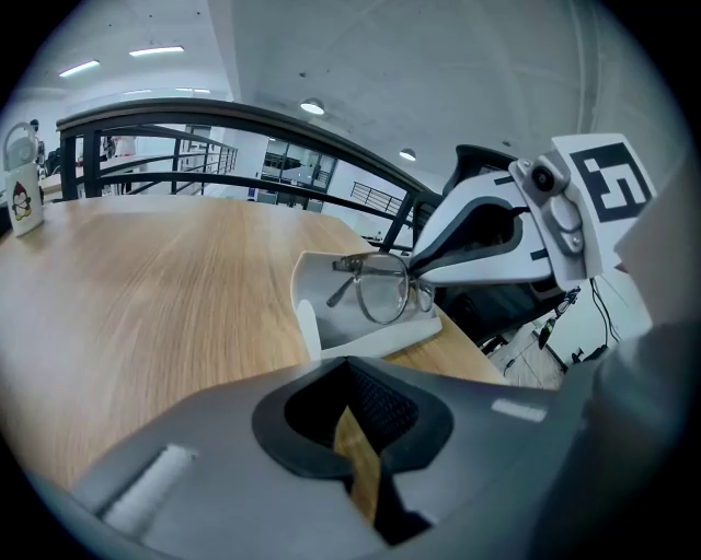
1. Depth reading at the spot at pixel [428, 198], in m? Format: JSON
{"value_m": 0.446}
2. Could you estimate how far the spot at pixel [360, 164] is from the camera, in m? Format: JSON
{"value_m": 0.591}
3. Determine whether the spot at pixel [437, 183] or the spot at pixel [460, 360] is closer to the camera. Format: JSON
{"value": "spot at pixel [460, 360]"}
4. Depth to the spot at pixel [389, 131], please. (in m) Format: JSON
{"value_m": 4.320}
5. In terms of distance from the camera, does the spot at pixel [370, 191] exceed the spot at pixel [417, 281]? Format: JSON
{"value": true}
